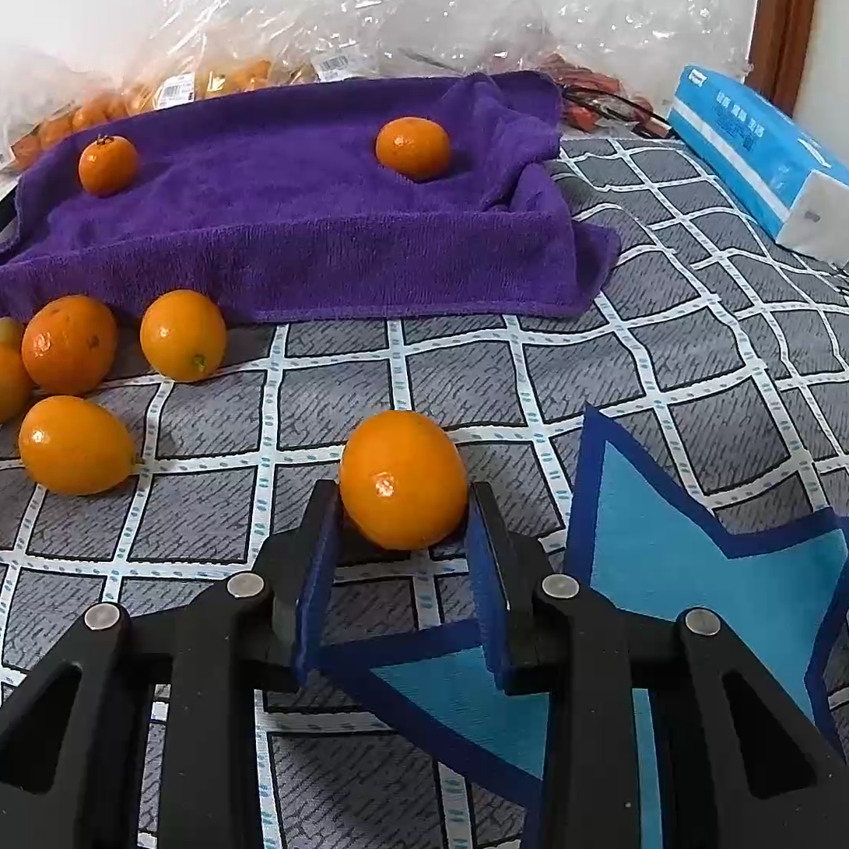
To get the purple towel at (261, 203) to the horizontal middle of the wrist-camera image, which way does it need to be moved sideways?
Right.
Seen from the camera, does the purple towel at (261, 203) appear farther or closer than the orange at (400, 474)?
Farther.
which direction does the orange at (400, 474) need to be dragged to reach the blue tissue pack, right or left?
Right.
